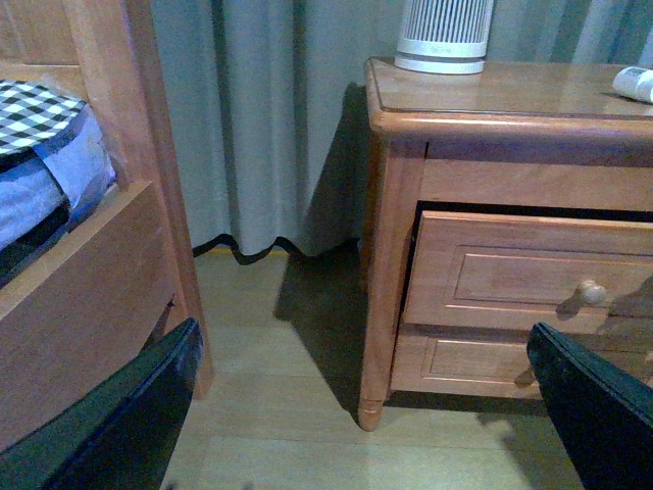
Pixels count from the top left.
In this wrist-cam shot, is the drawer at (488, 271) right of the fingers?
Yes.
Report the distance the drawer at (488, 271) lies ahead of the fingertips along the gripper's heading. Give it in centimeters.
30.0 cm more.
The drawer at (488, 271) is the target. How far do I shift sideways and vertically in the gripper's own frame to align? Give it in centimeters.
Move the gripper 17.1 cm to the right and 17.4 cm down.
